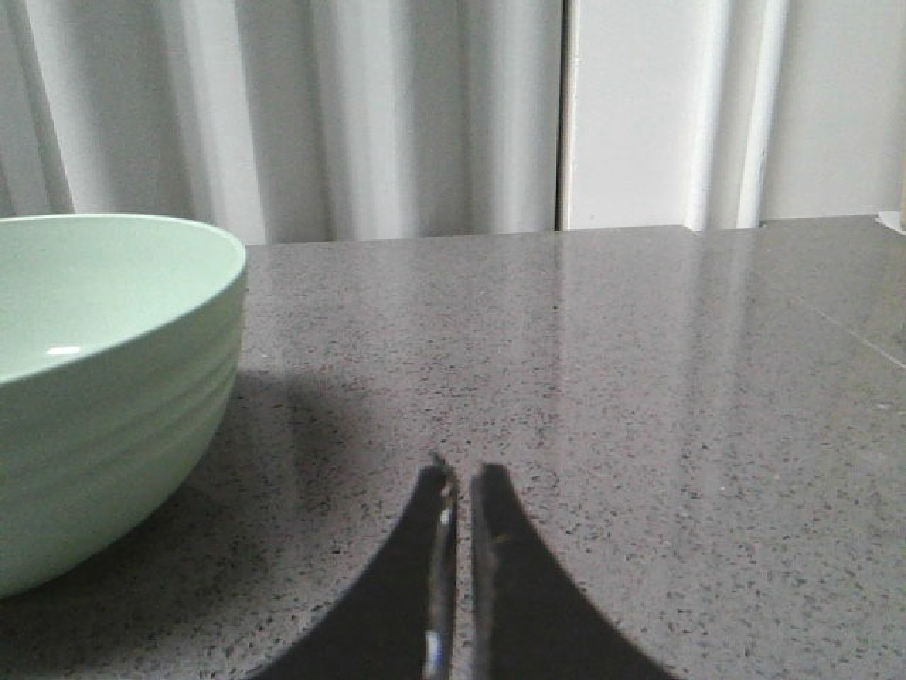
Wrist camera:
(1) Are my fingertips within 200 mm of the green bowl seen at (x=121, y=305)? True or false?
Solution: false
